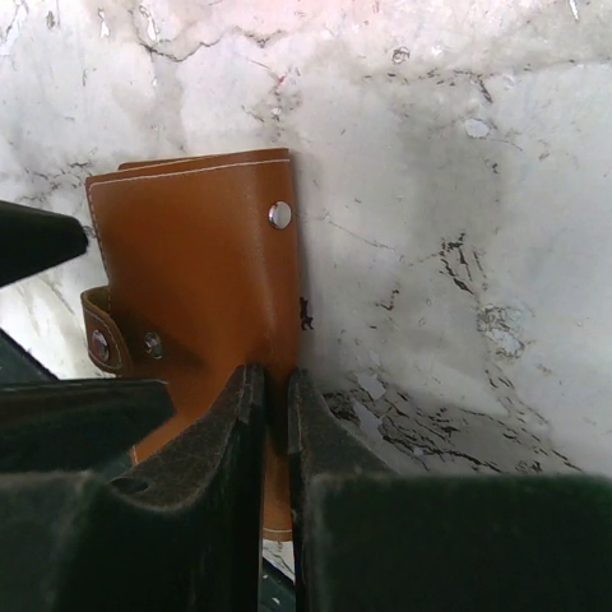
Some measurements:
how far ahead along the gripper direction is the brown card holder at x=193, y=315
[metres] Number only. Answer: 0.017
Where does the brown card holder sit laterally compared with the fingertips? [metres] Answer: left by 0.024
